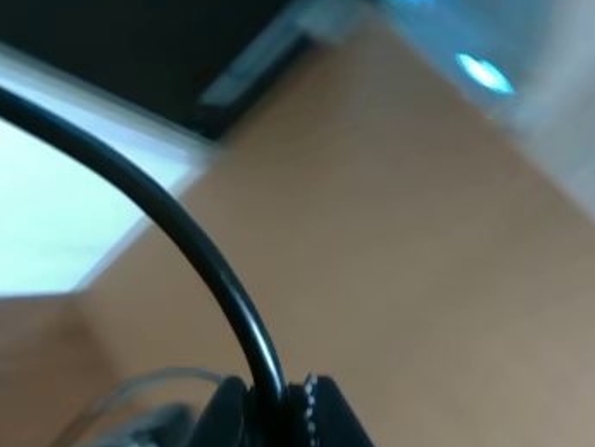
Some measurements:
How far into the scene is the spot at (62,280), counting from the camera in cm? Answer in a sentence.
It's 100.9 cm away.

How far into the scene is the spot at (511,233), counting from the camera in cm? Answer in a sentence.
It's 80.3 cm away.

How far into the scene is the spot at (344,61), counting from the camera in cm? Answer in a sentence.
It's 91.8 cm away.

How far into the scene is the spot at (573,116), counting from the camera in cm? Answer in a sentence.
It's 252.8 cm away.

